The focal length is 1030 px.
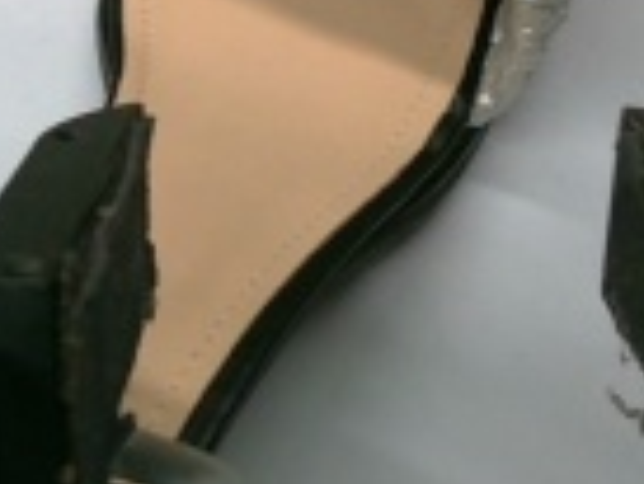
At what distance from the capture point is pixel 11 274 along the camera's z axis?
71mm

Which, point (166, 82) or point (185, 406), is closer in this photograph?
point (185, 406)

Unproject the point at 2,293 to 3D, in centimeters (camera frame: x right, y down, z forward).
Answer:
(-2.2, 0.3, 7.0)

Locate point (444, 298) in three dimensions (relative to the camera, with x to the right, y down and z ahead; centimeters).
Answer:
(2.2, 1.0, 18.7)

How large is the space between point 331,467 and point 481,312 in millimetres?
38

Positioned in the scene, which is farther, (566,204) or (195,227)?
(566,204)

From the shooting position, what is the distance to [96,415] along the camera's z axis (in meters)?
0.08

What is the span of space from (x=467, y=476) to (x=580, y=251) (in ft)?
0.15

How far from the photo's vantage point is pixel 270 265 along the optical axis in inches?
6.19

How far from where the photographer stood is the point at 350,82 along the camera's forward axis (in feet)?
0.61

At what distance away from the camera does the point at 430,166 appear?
0.18 m

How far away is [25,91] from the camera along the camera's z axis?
0.688ft

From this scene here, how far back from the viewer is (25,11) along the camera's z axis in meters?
0.22

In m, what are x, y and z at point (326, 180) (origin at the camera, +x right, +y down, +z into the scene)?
(0.001, -0.011, 0.172)

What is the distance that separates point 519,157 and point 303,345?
2.17 inches

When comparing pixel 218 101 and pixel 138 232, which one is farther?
pixel 218 101

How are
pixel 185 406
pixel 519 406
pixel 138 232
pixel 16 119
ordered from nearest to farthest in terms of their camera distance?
pixel 138 232
pixel 185 406
pixel 519 406
pixel 16 119

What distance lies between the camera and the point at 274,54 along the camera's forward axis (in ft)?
0.62

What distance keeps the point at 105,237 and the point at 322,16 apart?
0.401 feet

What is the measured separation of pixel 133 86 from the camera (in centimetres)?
18.5

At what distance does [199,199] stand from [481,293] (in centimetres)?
5.5

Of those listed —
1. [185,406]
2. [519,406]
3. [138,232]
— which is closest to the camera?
[138,232]

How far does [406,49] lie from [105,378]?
12.1 cm
